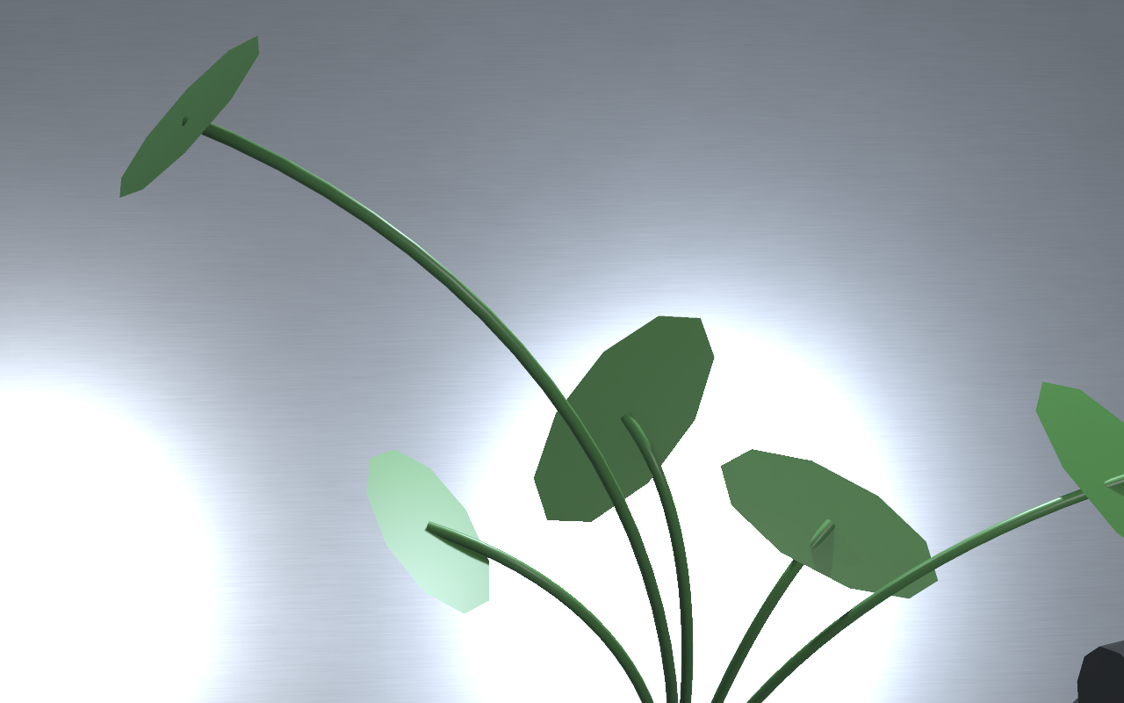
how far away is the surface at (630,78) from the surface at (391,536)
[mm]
589 mm.

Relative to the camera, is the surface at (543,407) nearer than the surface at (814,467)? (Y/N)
N.

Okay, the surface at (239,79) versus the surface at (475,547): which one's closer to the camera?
The surface at (239,79).

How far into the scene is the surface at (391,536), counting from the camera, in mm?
586 mm.

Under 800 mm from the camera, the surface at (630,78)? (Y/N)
N.

